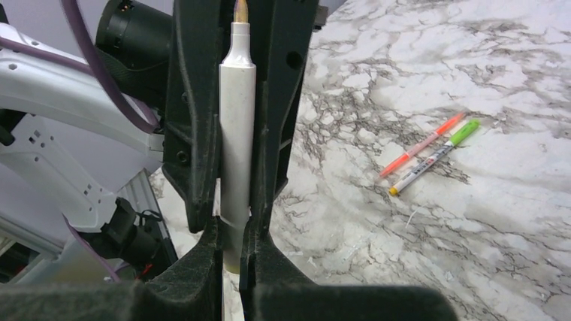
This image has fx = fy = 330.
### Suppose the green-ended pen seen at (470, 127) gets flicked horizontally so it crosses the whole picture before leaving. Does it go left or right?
left

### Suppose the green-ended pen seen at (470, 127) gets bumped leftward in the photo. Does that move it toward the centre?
yes

